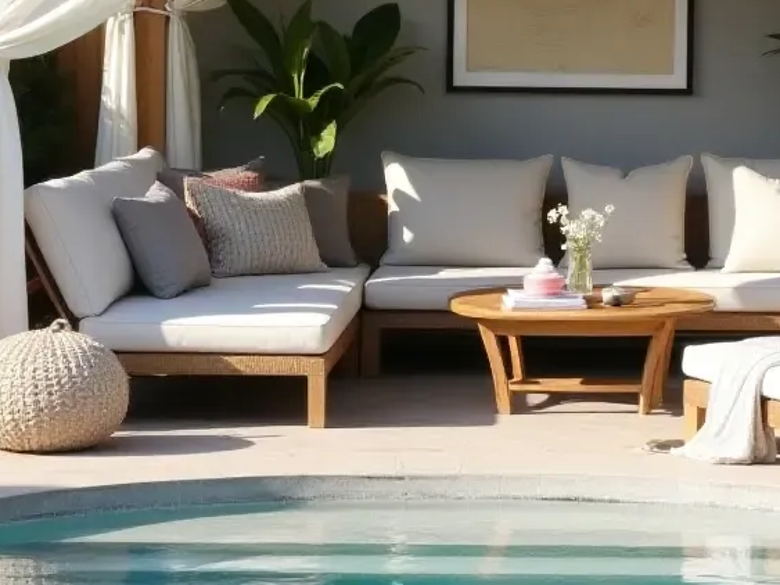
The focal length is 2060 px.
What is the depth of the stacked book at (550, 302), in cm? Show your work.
Edge pixels: (502, 299), (586, 302)
Real size: about 32.1 cm
Size in the image = sqrt((586 - 502)^2 + (302 - 299)^2) = 84 px
Distance from the camera = focal length * real size / size in the image = 2060 * 32.1 / 84 = 787.2 cm
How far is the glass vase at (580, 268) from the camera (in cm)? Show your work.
Edge pixels: (578, 245), (579, 295)
Real size: about 19.7 cm
Size in the image = sqrt((579 - 578)^2 + (295 - 245)^2) = 50 px
Distance from the camera = focal length * real size / size in the image = 2060 * 19.7 / 50 = 811.6 cm
